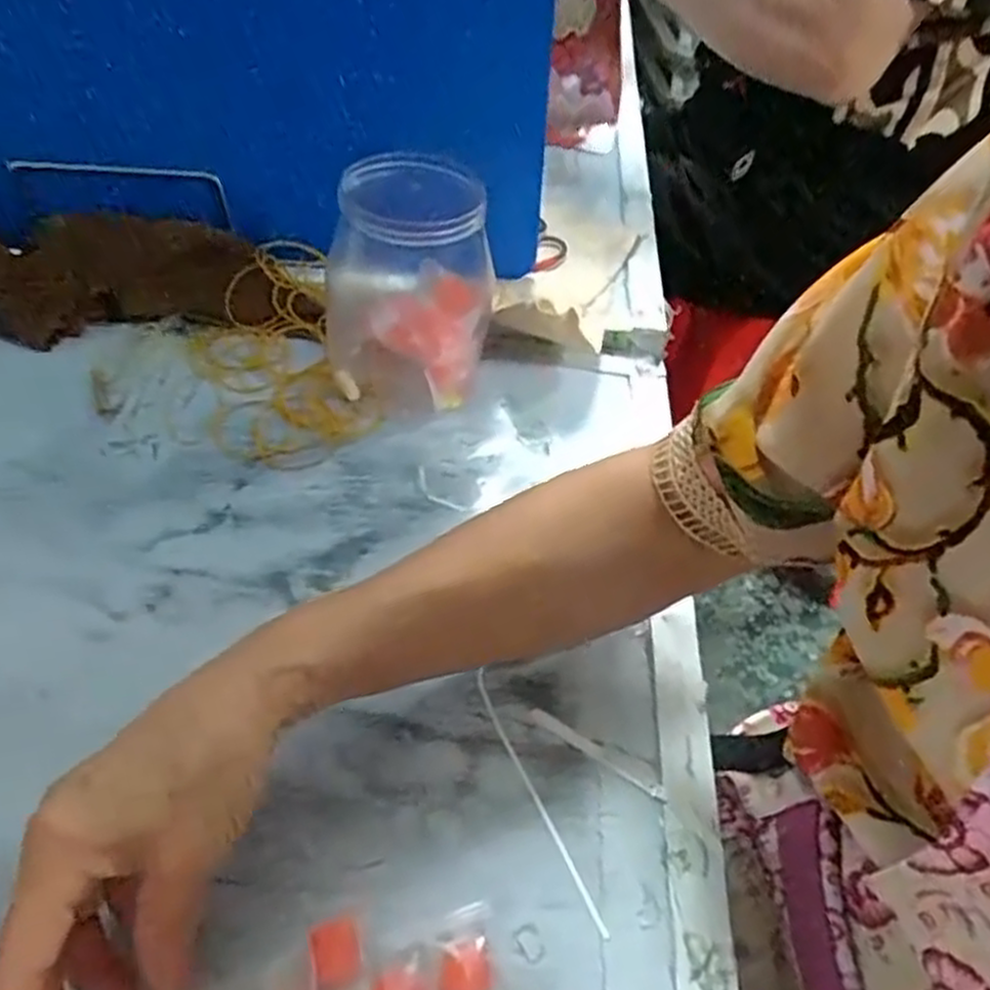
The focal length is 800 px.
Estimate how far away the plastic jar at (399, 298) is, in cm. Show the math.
Opposite edges: (408, 151), (399, 413)
Actual size ≈ 16.1 cm
Size in the image = √((408 - 399)² + (413 - 151)²) = 262 px
Depth = focal length · actual size / size in the image = 800 · 16.1 / 262 = 49.2 cm
